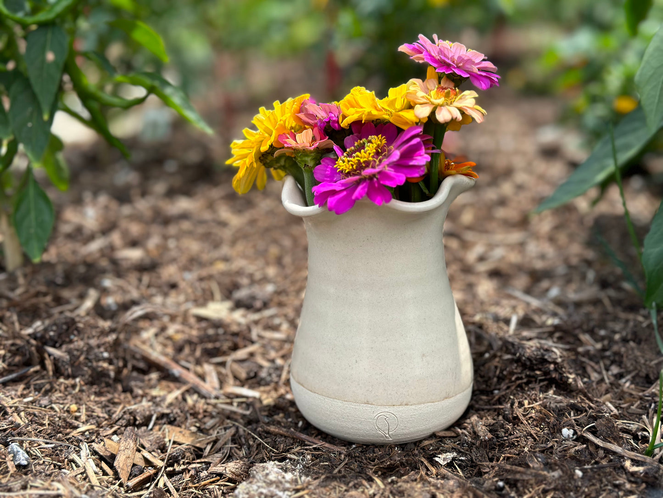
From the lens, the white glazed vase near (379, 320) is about 60.6 centimeters away.
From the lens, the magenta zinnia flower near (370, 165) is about 56.2 centimeters away.
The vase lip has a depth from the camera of 56.5 centimeters.
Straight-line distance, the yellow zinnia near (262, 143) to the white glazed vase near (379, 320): 14.1 centimeters.
